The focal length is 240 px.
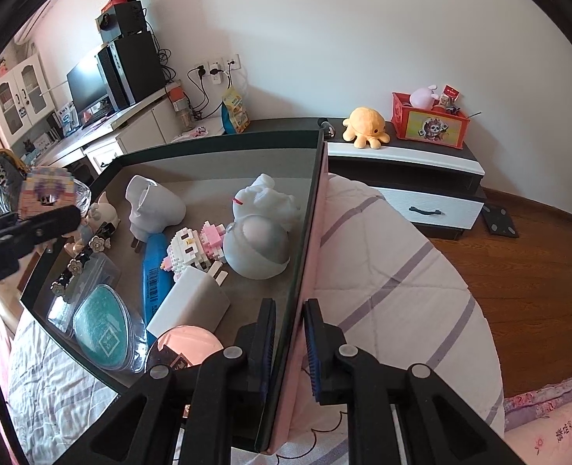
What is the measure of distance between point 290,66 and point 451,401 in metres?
1.209

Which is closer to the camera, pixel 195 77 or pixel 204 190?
pixel 204 190

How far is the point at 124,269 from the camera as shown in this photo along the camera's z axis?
190 mm

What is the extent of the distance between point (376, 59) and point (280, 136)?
99.9cm

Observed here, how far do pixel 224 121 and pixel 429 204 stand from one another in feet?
3.226

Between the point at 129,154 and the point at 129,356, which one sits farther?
the point at 129,154

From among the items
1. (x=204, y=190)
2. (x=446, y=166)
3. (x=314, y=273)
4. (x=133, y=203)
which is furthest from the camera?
(x=446, y=166)

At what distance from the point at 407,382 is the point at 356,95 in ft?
3.907

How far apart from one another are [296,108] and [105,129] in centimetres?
89.6

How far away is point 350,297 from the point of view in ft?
0.497

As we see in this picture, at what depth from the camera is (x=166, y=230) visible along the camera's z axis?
209mm

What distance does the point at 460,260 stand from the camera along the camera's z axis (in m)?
0.898

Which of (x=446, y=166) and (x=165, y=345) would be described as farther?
(x=446, y=166)

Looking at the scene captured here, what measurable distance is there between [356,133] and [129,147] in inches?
37.02

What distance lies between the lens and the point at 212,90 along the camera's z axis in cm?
105.5

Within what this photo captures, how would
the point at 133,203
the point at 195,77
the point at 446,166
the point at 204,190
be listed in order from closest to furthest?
the point at 133,203, the point at 204,190, the point at 446,166, the point at 195,77

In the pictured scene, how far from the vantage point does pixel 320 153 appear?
0.176 metres

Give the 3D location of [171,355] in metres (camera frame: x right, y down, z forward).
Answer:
(-0.051, 0.053, 0.088)

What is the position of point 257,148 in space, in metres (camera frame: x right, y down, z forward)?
(-0.027, -0.082, 0.226)

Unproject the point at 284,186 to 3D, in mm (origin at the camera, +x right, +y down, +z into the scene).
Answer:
(-2, -46, 235)

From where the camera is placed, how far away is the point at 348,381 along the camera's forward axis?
0.063 m

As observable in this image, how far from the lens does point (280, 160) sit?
230 mm

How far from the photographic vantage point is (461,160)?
2.511 ft
